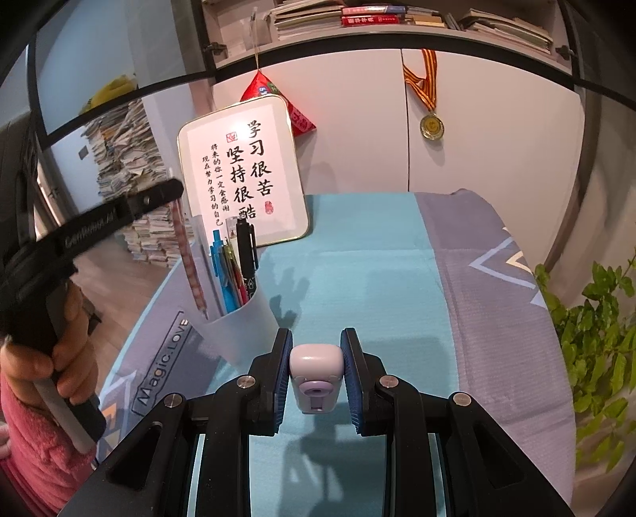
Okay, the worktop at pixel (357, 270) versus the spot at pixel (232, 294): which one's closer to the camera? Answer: spot at pixel (232, 294)
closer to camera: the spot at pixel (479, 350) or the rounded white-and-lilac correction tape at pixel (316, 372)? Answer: rounded white-and-lilac correction tape at pixel (316, 372)
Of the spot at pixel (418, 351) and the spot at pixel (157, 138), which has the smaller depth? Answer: spot at pixel (418, 351)
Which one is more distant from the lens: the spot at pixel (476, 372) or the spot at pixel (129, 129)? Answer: spot at pixel (129, 129)
